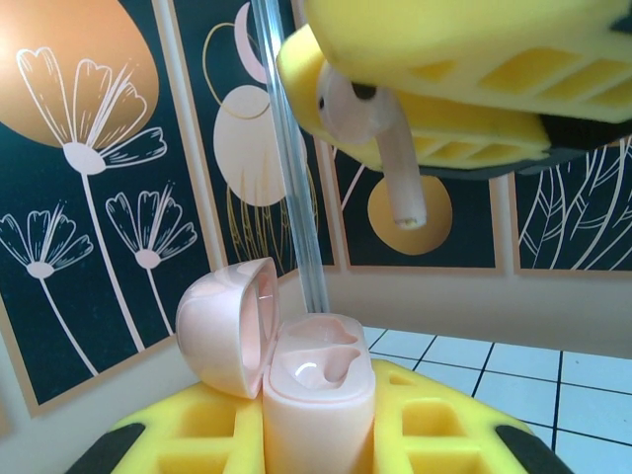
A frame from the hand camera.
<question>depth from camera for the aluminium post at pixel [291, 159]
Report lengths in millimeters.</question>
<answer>Its depth is about 885 millimeters.</answer>
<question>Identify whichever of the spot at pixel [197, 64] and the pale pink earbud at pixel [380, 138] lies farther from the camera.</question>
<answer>The spot at pixel [197, 64].</answer>
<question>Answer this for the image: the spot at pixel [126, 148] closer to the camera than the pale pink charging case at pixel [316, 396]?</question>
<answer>No.</answer>
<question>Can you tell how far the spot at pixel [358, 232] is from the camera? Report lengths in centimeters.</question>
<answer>That's 86 centimeters.</answer>
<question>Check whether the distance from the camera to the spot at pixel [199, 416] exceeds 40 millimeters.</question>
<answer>Yes.</answer>
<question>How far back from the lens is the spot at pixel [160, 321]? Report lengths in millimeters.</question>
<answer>About 630 millimeters from the camera.</answer>
